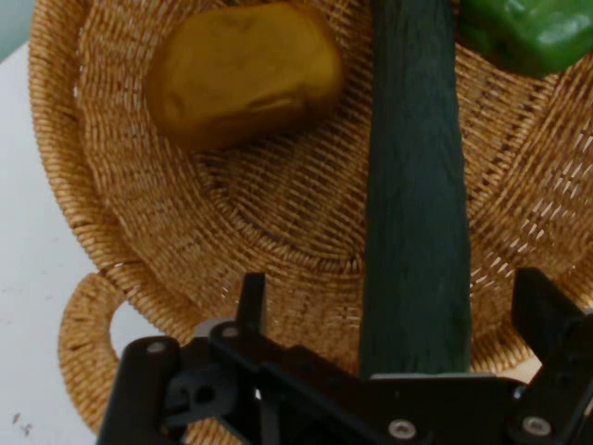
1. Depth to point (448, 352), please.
186 mm
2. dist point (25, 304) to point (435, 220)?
242 mm
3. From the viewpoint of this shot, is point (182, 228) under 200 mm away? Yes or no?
no
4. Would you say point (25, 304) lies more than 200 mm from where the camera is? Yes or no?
yes
